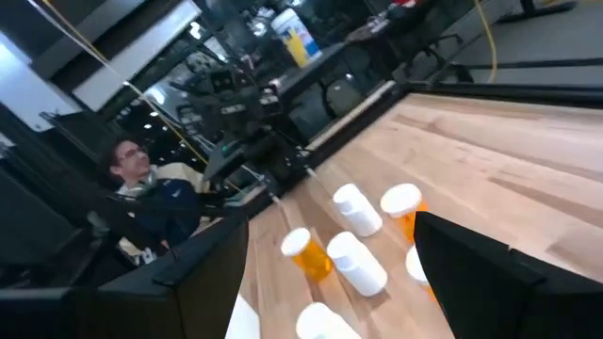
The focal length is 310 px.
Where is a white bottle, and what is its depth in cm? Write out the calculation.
Position in the image: (359, 266)
Opposite edges: (335, 237), (379, 291)
Apparent size = sqrt((379 - 335)^2 + (291 - 237)^2) = 70 px
True size: about 7.9 cm
Distance = focal length * true size / apparent size = 310 * 7.9 / 70 = 35.0 cm
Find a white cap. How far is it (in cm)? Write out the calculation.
Position in the image: (400, 201)
Opposite edges: (381, 207), (420, 192)
Apparent size = sqrt((420 - 381)^2 + (207 - 192)^2) = 42 px
True size: about 4.6 cm
Distance = focal length * true size / apparent size = 310 * 4.6 / 42 = 34.0 cm
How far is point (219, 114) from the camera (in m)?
0.517
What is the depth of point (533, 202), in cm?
30.9
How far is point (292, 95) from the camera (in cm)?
121.6
